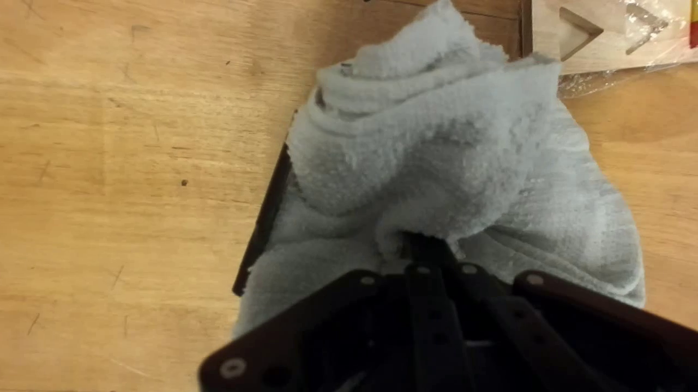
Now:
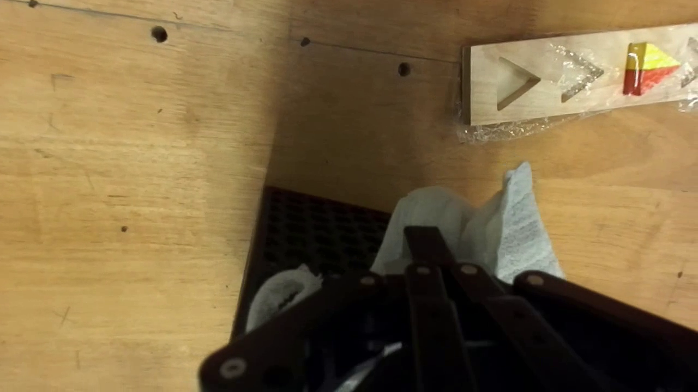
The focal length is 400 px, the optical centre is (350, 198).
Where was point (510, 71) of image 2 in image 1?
[571, 25]
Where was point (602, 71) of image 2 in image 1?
[667, 21]
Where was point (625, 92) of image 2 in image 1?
[692, 45]
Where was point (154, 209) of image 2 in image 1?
[214, 163]
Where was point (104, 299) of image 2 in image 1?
[158, 258]
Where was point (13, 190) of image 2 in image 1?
[83, 139]
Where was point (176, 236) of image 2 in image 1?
[234, 192]
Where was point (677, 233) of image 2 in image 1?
out of view
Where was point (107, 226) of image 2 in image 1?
[168, 179]
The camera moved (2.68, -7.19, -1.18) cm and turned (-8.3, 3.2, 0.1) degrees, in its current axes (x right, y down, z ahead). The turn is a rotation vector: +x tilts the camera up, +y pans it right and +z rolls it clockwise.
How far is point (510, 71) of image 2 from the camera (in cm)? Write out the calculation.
Match in image 1: (571, 25)
Lens distortion: small
Corrected for the turn = (571, 25) rotated by (8.3, -3.2, -0.1) degrees = (558, -43)
Shift in y = -43 - 71 = -114 px
Pixels from centre = -43 - 198 = -241 px
Depth = (focal length · move down - pixels from centre · move ahead) / shift = (400 · (-7.19) - (-241) · (-1.18)) / (-114) = (-2876 - 284.38) / (-114) = -3160.38 / (-114) = 27.7 cm
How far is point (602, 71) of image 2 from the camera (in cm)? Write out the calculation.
Match in image 1: (667, 21)
Lens distortion: small
Corrected for the turn = (667, 21) rotated by (8.3, -3.2, -0.1) degrees = (654, -44)
Shift in y = -44 - 71 = -115 px
Pixels from centre = -44 - 198 = -242 px
Depth = (focal length · move down - pixels from centre · move ahead) / shift = (400 · (-7.19) - (-242) · (-1.18)) / (-115) = (-2876 - 285.56) / (-115) = -3161.56 / (-115) = 27.5 cm
